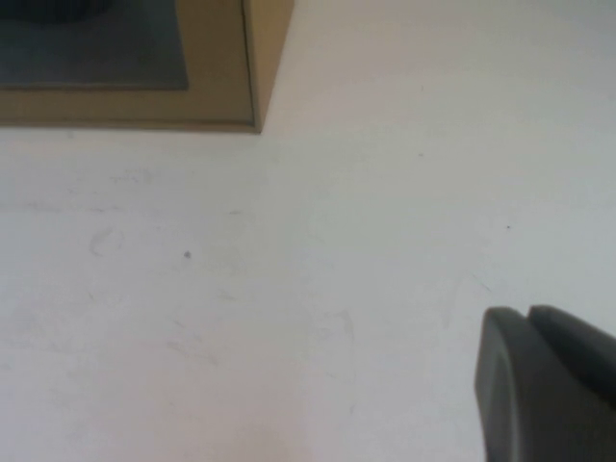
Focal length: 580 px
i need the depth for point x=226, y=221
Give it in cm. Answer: 37.2cm.
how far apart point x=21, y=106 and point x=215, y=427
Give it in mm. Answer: 320mm.
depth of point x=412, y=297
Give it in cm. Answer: 31.4cm.
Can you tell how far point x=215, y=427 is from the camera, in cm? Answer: 26.2cm.
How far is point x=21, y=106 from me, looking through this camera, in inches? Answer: 17.8in.
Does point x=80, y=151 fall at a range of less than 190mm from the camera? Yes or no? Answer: No.
